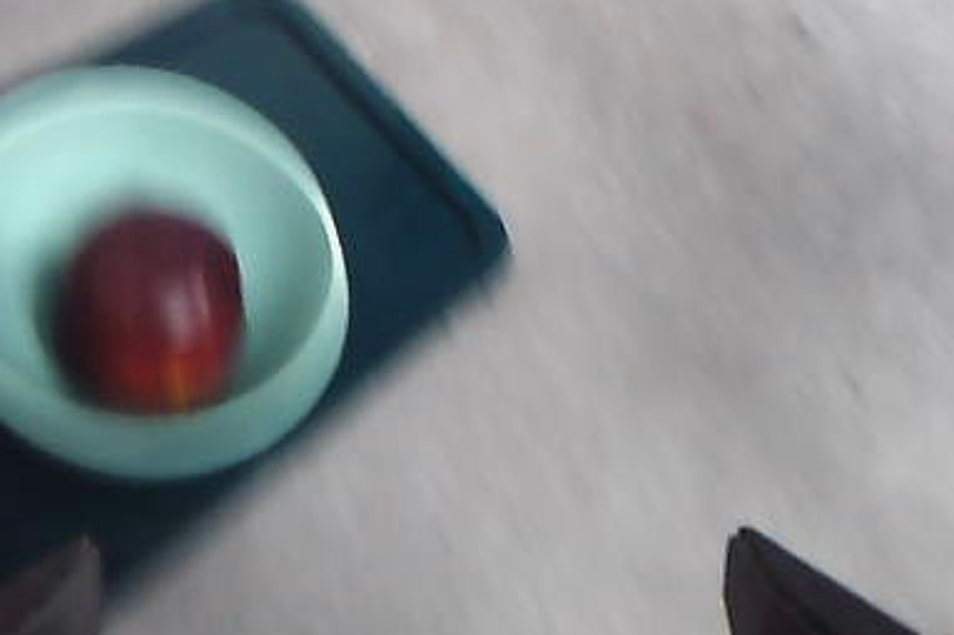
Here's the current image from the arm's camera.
Input: The gripper tips — how far from the pale green bowl at [80, 145]? No need to be exact.
Output: about 0.28 m
Input: Do we move right or left to line up with the red apple at [153, 292]?
Output: left
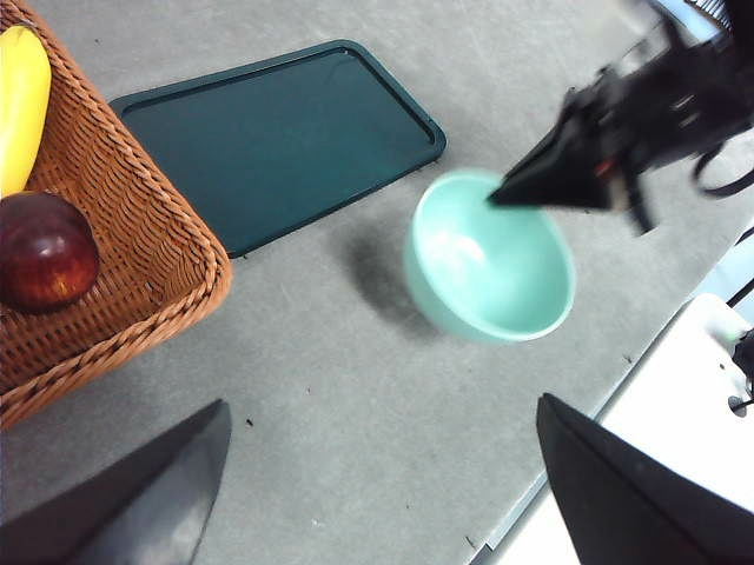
Input: The gripper tips — how far from the basket at [163, 277]? No need to be exact.
Output: about 0.26 m
Input: Do we move right or left to line up with the banana at [25, 65]?
Output: left
